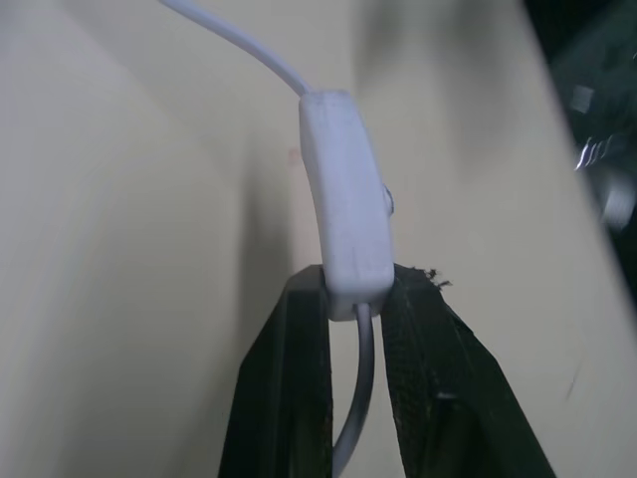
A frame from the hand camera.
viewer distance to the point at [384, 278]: 8.1 cm
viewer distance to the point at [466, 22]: 25.8 cm
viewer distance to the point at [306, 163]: 9.6 cm
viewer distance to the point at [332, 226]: 8.4 cm
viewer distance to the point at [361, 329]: 8.6 cm
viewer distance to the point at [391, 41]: 22.8 cm
